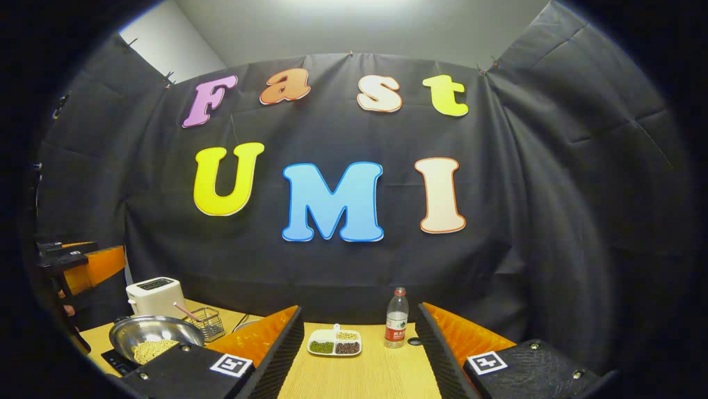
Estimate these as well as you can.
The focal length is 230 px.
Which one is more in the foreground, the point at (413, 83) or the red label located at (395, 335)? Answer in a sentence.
When the point at (413, 83) and the red label located at (395, 335) are compared by distance to the camera, the closer is the red label located at (395, 335).
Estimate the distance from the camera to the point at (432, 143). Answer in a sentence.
The point at (432, 143) appears at a camera distance of 789 mm.
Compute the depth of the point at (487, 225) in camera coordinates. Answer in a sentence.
The range from the camera to the point at (487, 225) is 717 mm.
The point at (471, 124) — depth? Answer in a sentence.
The photo places the point at (471, 124) at a depth of 795 mm.
